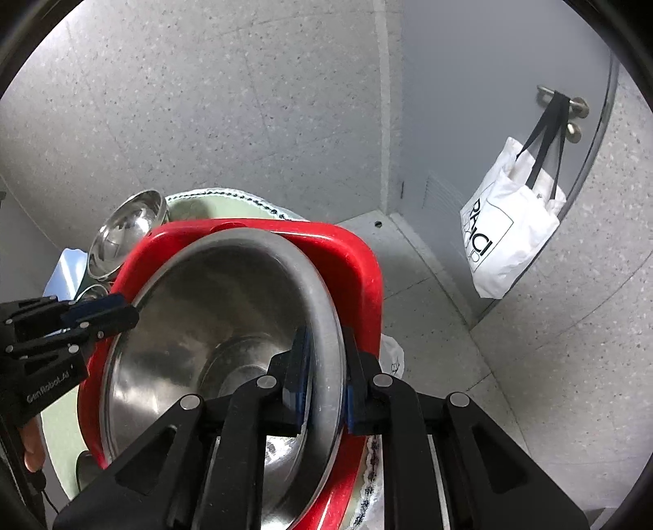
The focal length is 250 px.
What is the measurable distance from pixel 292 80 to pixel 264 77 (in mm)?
111

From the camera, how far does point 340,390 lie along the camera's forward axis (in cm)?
8.5

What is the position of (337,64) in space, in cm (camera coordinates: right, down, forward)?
(6.1, -81.9, 76.8)

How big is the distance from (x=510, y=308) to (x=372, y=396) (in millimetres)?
919

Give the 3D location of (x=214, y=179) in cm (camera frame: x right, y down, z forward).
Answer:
(-48.4, -39.8, 101.2)

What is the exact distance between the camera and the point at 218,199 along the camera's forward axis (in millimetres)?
315

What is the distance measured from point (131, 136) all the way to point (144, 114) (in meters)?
0.108

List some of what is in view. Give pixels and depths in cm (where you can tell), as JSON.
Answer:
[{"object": "bowl", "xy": [212, 338], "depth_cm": 19.8}, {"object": "red tub", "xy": [355, 261], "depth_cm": 15.7}, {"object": "door handle", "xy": [571, 106]}, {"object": "white tote bag", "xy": [509, 241], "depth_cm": 49.8}]

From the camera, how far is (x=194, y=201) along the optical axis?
31.9 centimetres

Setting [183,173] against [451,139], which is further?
[183,173]

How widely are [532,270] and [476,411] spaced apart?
0.773 meters

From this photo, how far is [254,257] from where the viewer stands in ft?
0.499

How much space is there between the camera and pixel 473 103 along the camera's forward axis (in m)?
0.569

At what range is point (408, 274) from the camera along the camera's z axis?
1257mm

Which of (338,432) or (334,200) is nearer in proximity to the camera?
(338,432)

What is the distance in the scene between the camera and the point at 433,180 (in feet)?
3.286

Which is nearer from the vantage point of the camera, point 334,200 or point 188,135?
point 188,135

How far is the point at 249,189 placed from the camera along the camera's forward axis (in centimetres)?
112.5
